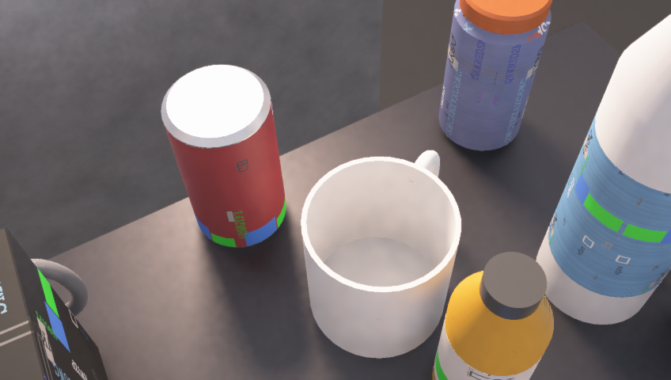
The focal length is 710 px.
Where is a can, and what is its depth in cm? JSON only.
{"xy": [227, 153], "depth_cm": 41.6}
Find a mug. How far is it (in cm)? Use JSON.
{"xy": [382, 247], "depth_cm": 50.0}
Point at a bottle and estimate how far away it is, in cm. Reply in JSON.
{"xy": [496, 322], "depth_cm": 34.6}
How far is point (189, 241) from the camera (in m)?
0.512
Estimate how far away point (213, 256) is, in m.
0.504
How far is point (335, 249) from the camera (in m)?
0.500
